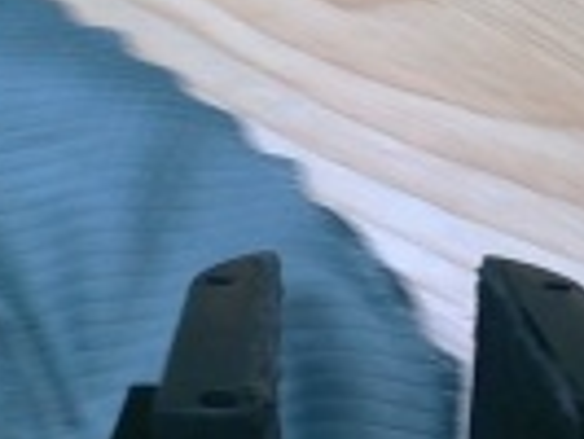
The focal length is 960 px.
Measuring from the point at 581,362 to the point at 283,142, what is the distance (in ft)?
0.353

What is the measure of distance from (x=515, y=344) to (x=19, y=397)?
0.086 metres

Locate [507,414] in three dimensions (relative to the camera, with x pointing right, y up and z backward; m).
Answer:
(0.020, -0.019, -0.089)

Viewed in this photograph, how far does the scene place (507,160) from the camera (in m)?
0.177

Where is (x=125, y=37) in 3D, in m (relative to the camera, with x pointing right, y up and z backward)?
(-0.034, 0.037, -0.198)

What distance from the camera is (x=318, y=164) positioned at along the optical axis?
178 mm

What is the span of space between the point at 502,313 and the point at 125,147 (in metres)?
0.092

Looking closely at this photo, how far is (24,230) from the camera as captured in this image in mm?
157

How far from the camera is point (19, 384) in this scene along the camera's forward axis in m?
0.146

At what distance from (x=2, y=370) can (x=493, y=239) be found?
8.6cm

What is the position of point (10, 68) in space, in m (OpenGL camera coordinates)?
(-0.051, 0.027, -0.176)

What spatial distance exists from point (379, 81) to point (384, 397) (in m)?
0.080

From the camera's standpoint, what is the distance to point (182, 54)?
0.196 meters

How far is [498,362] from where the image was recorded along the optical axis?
0.093 metres

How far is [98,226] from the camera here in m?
0.159

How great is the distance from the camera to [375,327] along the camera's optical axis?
135 millimetres

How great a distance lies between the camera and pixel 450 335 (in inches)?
6.17
